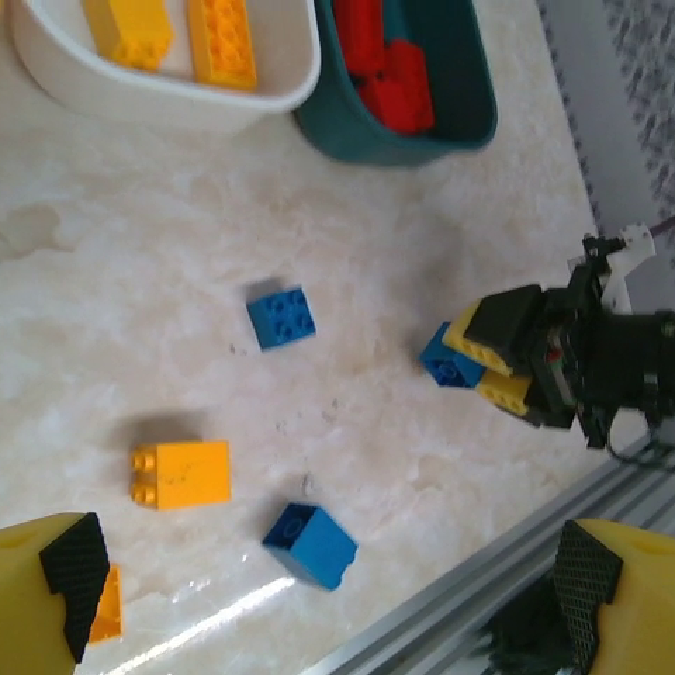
**Question:** Looking at the picture, would you say the red lego at [407, 62] is left or right of the white tray at [52, 41]?
**Answer:** right

**Question:** Getting the red lego at [407, 62] to the yellow brick at [231, 63] means moving it which way on screen, right or left?
**Answer:** left

**Question:** Is the red lego at [407, 62] a place that the white tray at [52, 41] reaches by moving closer to the camera or farther from the camera?
**Answer:** farther

